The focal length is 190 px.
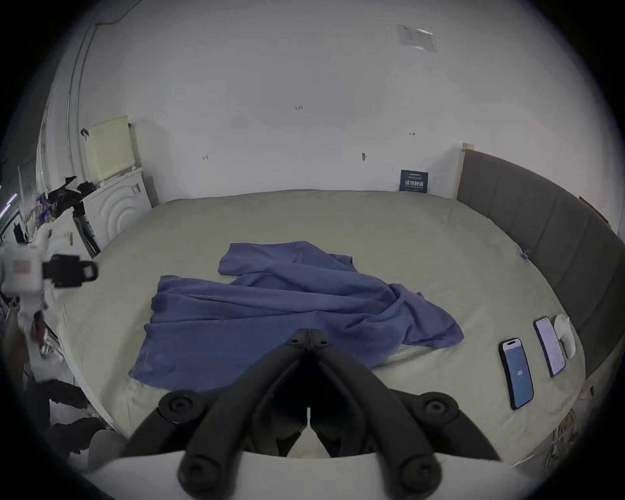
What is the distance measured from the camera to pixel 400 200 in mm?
782

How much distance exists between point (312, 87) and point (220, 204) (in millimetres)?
793

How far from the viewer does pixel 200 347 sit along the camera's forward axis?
26.1 centimetres

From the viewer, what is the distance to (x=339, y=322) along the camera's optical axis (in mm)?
281

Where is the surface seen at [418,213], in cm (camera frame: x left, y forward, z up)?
(-42.9, 66.0, 15.1)

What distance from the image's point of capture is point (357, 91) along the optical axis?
0.703m

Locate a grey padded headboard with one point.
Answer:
[540,236]

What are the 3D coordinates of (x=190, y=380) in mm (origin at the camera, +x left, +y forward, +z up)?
(197, 208, -210)

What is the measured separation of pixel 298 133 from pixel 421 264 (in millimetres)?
877

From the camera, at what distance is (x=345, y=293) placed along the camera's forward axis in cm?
32.8

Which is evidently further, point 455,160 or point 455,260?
point 455,160

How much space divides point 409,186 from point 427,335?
94.4 centimetres

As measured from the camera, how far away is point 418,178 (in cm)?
91.0

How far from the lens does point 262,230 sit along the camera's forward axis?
0.604 metres

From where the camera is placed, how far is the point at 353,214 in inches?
26.64

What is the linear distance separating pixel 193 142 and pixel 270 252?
1.088 m

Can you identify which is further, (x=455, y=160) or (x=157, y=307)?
(x=455, y=160)

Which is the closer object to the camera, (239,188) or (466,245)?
(466,245)
